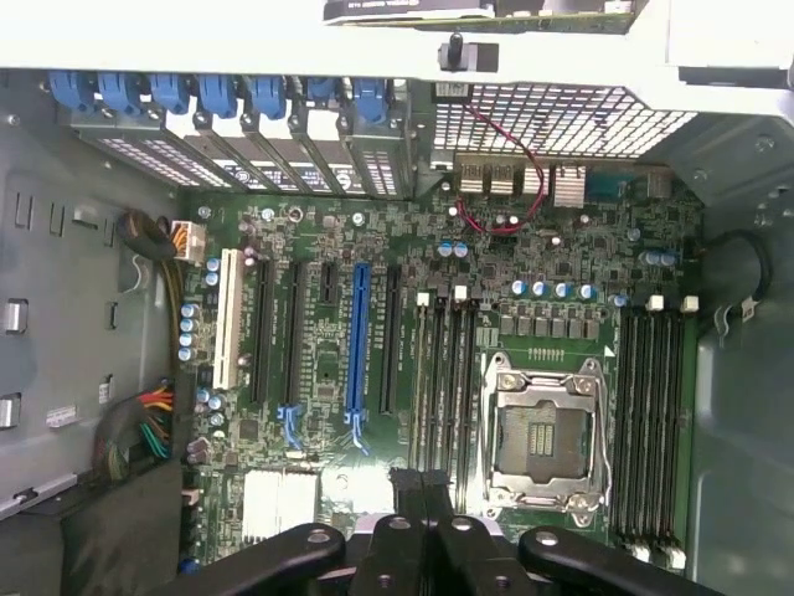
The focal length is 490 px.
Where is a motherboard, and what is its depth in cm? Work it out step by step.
Position in the image: (365, 338)
Edge pixels: (182, 363), (692, 369)
Apparent span = √((692 - 182)² + (369 - 363)²) = 510 px
Actual span ≈ 31.8 cm
Depth = focal length · actual span / apparent span = 490 · 31.8 / 510 = 30.6 cm
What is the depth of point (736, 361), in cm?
26.6
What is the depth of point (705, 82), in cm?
17.0
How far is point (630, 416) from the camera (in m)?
0.297
